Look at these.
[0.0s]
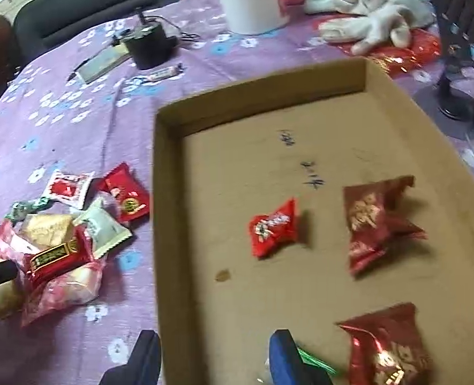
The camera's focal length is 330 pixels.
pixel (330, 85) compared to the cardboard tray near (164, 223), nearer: the cardboard tray near (164, 223)
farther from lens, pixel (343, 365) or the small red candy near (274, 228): the small red candy near (274, 228)
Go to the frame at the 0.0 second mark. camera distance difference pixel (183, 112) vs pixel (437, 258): 11.1 cm
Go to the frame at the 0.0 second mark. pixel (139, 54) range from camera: 42.1 cm
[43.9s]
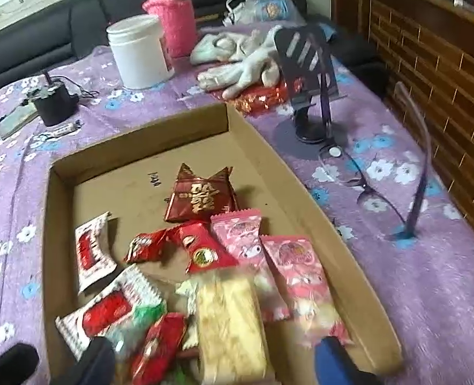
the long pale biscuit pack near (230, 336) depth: 17.0 cm
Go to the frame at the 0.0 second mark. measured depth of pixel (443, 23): 20.3 cm
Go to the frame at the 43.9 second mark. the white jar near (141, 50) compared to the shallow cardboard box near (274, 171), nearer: the shallow cardboard box
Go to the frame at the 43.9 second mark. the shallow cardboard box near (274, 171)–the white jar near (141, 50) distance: 30.3 cm
